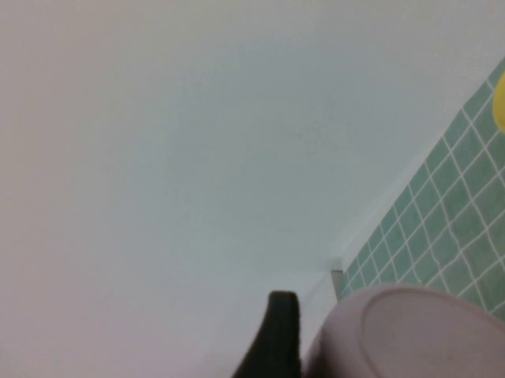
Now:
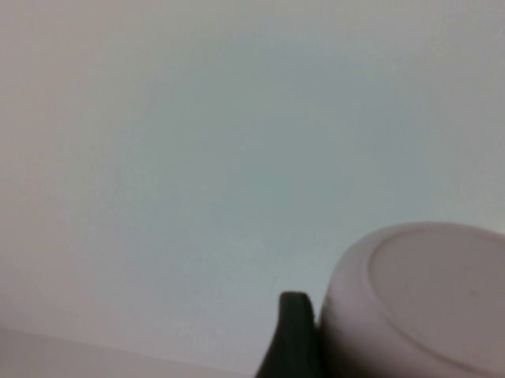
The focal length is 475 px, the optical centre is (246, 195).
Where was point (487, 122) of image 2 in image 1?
[337, 112]
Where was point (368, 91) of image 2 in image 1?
[232, 90]
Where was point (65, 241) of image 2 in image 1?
out of view
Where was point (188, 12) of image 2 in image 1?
[42, 19]
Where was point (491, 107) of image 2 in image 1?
[339, 98]
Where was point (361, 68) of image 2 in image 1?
[223, 69]
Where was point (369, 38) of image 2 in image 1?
[226, 41]
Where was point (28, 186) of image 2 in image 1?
out of view
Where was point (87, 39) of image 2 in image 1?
out of view
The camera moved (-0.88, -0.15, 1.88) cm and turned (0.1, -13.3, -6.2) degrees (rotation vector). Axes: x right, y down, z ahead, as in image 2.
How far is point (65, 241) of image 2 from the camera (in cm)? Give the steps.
Match in image 1: out of view, so can't triangulate
Depth ~ 65.6 cm
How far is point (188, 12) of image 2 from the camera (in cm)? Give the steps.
Match in image 1: (42, 19)
Lens distortion: small
Corrected for the turn = (42, 19) rotated by (-0.1, 13.3, 6.2) degrees = (181, 17)
Parallax in x = 181 - 188 = -7 px, too small to triangulate
Depth ~ 48.4 cm
